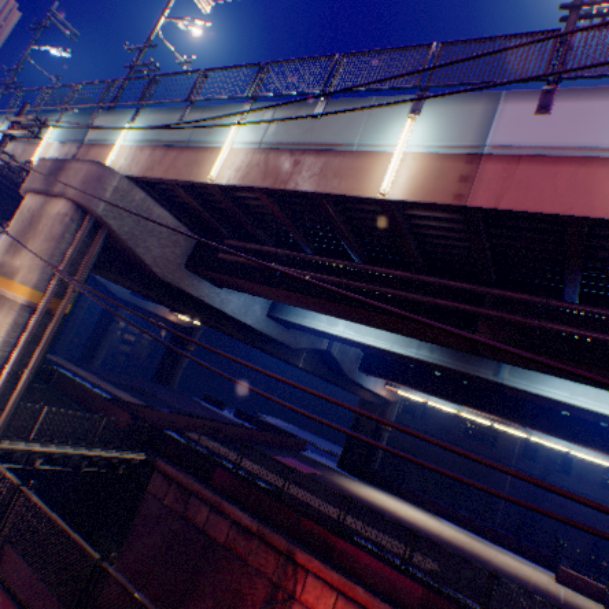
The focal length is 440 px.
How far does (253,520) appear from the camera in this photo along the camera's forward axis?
16.6 m

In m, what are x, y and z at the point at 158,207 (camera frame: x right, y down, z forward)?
(-4.86, -3.27, 14.83)

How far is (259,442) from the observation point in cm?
3536

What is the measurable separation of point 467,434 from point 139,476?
1383 inches

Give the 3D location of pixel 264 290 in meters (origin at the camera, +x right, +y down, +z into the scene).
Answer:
(-1.35, -0.52, 14.98)

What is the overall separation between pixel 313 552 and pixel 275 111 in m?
14.2

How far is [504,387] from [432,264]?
22.5ft

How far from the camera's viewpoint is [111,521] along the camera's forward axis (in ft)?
66.1

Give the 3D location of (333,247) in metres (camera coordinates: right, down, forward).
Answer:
(0.89, -1.70, 12.82)

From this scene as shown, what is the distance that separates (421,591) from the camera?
44.3ft

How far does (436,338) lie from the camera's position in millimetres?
11940

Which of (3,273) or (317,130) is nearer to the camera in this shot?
(317,130)

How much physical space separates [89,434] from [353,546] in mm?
12140

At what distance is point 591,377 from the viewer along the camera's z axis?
251 centimetres

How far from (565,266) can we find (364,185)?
4270mm

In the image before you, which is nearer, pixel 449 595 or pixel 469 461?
pixel 449 595

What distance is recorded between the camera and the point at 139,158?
45.3 feet

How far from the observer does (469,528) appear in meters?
32.3

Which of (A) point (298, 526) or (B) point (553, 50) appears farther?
(A) point (298, 526)

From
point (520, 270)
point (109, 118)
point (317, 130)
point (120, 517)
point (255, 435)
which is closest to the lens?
point (520, 270)

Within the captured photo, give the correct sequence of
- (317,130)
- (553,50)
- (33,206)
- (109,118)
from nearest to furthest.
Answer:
(553,50) → (317,130) → (33,206) → (109,118)

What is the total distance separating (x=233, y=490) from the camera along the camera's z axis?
17.9 m

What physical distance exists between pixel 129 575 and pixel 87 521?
3.70 meters
